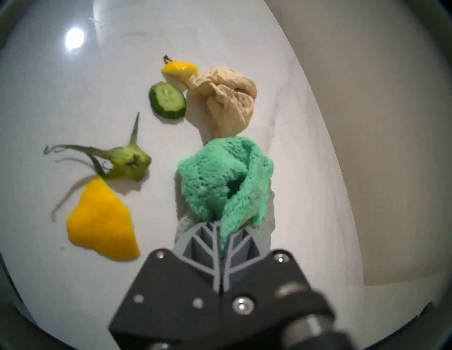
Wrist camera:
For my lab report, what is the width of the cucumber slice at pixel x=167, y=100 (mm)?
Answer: 26 millimetres
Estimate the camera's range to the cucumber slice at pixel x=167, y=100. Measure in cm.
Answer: 11.3 centimetres
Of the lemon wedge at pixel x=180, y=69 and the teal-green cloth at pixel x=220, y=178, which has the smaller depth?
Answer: the teal-green cloth
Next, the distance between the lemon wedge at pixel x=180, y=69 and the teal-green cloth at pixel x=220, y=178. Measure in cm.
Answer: 9.3 centimetres
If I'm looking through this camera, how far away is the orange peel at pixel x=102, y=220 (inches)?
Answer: 2.7 inches
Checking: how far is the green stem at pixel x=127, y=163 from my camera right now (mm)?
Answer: 81 millimetres
